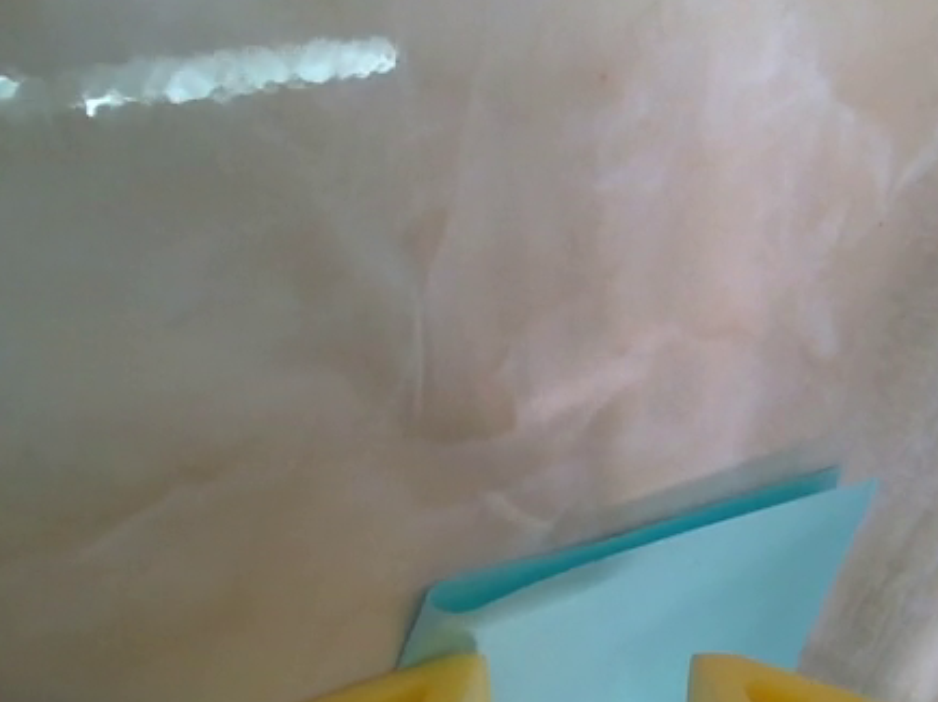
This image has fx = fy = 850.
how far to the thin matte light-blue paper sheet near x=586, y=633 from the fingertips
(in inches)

approx 0.5 inches

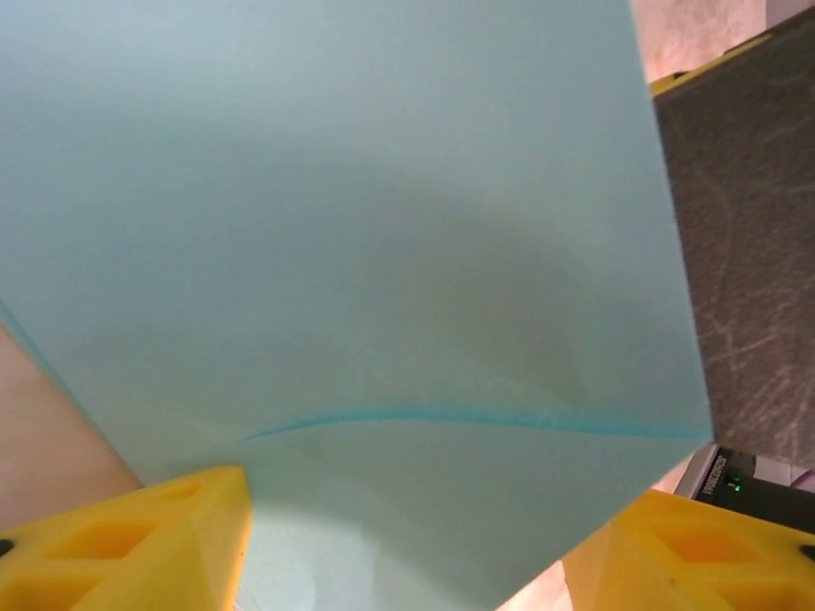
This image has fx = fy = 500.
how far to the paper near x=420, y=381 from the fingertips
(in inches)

approx 0.9 inches

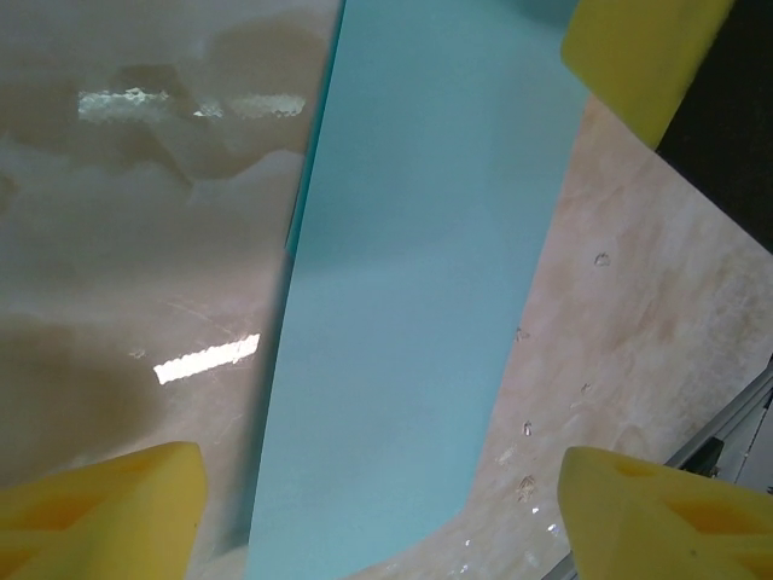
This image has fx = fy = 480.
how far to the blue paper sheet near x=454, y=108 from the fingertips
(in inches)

approx 3.5 inches

